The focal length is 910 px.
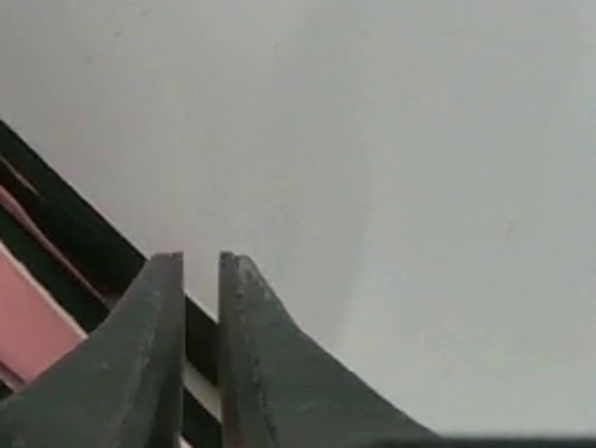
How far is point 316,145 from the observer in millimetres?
365

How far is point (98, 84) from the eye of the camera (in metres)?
0.35

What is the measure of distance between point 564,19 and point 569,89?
0.117 feet

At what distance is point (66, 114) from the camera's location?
0.34 m

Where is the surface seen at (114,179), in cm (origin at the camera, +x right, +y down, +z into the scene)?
(-6.9, -1.7, 33.6)

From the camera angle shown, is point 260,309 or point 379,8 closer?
point 260,309

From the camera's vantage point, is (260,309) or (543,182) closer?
(260,309)

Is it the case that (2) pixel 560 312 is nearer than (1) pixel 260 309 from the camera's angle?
No

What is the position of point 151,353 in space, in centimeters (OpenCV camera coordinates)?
(-1.7, 1.5, 10.6)

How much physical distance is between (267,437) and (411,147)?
303 mm

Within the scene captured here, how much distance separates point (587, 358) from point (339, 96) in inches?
5.53

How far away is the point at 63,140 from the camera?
1.105 feet

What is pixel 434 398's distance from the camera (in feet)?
1.13

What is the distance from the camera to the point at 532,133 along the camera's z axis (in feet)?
1.29

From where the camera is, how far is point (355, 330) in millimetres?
345

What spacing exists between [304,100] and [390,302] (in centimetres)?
8.7

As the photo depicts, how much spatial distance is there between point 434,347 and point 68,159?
154 millimetres

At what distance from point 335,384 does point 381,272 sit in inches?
10.26

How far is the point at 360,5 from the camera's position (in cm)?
39.2

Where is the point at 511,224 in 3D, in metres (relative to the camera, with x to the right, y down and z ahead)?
(0.084, -0.001, 0.378)

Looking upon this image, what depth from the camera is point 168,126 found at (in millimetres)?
350
